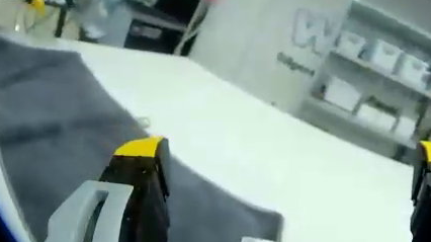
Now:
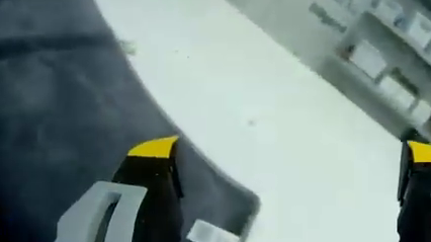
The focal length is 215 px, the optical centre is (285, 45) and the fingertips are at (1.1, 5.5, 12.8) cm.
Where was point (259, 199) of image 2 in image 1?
[283, 216]
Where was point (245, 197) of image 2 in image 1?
[272, 217]
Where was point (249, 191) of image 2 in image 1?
[273, 211]
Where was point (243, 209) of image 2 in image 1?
[273, 226]
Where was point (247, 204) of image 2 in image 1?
[275, 222]
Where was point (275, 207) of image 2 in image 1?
[299, 222]
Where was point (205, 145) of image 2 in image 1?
[231, 186]
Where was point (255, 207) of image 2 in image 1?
[282, 222]
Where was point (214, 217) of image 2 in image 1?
[254, 234]
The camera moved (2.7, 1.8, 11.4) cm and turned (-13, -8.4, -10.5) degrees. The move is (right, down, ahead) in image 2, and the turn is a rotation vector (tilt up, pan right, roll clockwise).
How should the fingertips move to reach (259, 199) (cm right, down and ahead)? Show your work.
Match in image 1: (283, 216)
Lens distortion: too large to triangulate
Depth by eye: about 23.7 cm
Right of the camera: about -3.5 cm
Down from the camera: about 21.1 cm
From the fingertips = (right, down, depth) - fingertips = (-3.5, 21.1, 23.7) - (1.1, 5.5, 12.8) = (-4.6, 15.6, 10.9) cm
Between the fingers? no
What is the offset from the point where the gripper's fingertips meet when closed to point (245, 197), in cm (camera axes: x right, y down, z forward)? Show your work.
Match in image 1: (272, 217)
Lens distortion: too large to triangulate
Depth by eye: about 22.6 cm
Right of the camera: about -5.2 cm
Down from the camera: about 20.0 cm
From the fingertips = (right, down, depth) - fingertips = (-5.2, 20.0, 22.6) - (1.1, 5.5, 12.8) = (-6.3, 14.5, 9.8) cm
Between the fingers? no
